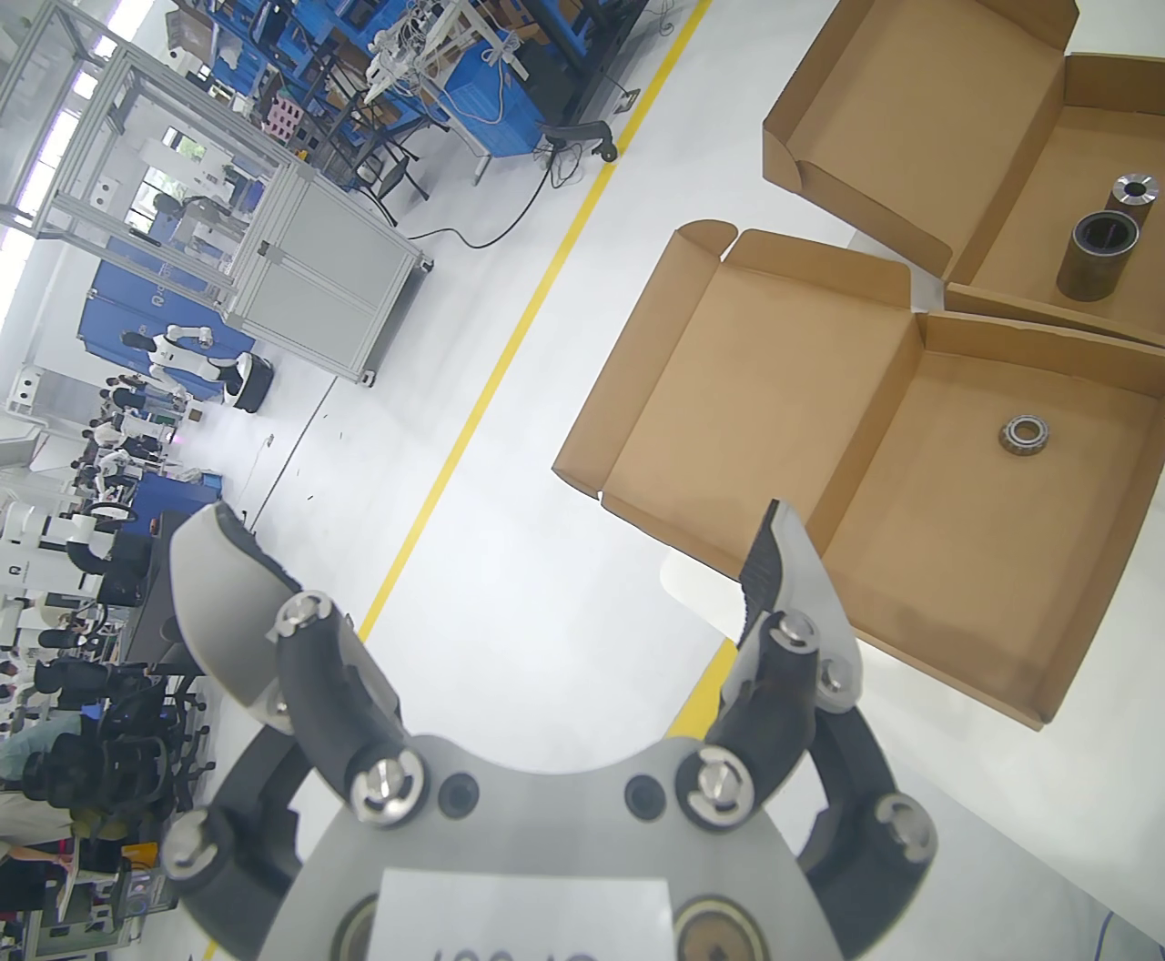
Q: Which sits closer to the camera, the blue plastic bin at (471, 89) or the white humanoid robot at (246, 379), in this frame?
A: blue plastic bin
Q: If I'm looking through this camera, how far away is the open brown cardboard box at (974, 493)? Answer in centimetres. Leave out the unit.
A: 38.9
